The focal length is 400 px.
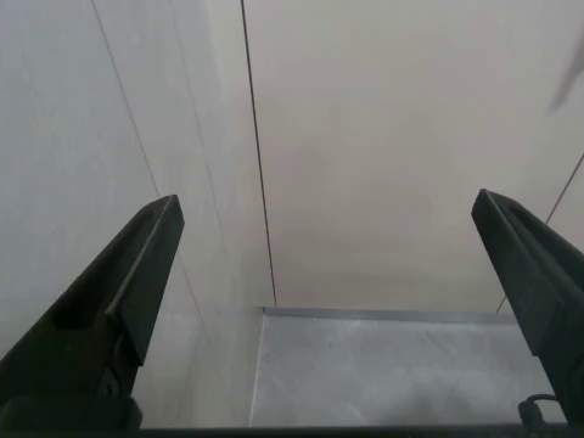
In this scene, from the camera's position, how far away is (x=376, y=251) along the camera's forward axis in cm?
60.7

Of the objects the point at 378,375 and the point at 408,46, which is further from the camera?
the point at 378,375

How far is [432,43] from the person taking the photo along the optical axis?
1.266ft

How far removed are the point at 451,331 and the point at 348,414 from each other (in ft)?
0.903

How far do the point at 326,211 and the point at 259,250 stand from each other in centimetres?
12.4

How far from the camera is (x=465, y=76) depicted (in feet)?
1.359

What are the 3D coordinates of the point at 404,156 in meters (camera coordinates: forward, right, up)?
(0.487, 0.139, 0.077)

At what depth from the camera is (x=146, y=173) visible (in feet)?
0.730

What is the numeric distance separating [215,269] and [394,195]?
10.38 inches

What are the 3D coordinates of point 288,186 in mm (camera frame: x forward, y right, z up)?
(524, -4, 42)

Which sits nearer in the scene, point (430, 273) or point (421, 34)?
point (421, 34)

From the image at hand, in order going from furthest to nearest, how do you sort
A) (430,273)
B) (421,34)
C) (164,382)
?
(430,273), (421,34), (164,382)

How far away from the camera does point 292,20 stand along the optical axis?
367mm

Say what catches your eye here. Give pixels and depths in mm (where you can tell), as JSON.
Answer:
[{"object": "pale cabinet door", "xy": [400, 158], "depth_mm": 490}, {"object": "grey floor", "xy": [375, 364], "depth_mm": 744}, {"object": "tiled wall", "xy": [22, 145]}]

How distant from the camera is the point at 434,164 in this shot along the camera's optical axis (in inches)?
19.44

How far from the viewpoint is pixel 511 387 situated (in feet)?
2.321

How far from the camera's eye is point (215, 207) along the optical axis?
0.384m

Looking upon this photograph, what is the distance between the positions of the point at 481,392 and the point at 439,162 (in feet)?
1.538
